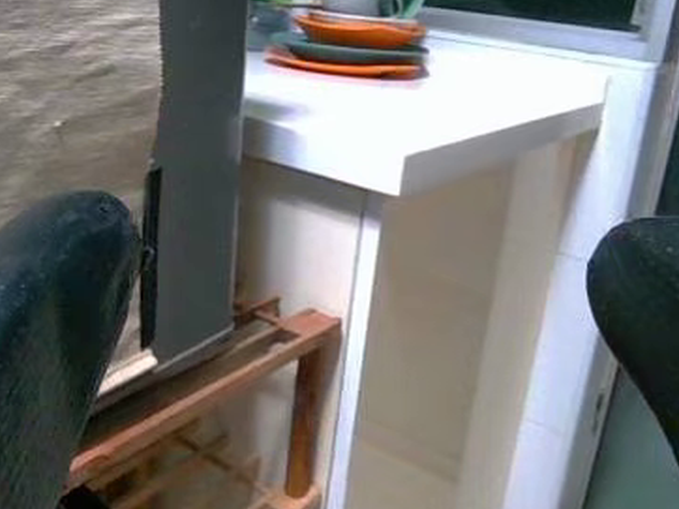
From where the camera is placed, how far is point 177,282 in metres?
0.493

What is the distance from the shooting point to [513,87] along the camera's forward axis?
0.942 metres

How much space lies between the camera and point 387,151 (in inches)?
22.75

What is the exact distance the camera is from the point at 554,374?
103.5 cm

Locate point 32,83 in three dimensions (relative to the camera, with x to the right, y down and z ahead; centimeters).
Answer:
(-15.1, -8.3, 35.5)

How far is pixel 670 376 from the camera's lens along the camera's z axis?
0.088 meters

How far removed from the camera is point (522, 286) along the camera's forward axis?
929mm

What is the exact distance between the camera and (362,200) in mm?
616

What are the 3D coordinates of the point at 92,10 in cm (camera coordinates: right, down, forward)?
(-12.7, -12.5, 37.1)

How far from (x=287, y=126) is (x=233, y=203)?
122 millimetres

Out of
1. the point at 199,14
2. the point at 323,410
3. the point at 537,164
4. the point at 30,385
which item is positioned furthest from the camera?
the point at 537,164

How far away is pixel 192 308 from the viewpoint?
0.517 metres

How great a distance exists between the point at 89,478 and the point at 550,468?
771 millimetres

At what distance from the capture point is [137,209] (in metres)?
0.442

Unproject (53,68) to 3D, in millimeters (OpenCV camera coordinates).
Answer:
(-143, -92, 362)

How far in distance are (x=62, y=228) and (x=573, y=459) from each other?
3.565 ft

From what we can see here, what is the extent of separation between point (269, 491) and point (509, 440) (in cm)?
45.1

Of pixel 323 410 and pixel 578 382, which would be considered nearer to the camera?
pixel 323 410

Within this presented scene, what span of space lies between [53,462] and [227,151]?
1.424 ft

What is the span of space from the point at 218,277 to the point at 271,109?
0.204m

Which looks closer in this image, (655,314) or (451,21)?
(655,314)

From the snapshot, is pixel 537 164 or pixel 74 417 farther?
pixel 537 164

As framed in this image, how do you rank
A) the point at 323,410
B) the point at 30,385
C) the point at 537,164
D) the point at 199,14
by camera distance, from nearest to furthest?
the point at 30,385 < the point at 199,14 < the point at 323,410 < the point at 537,164
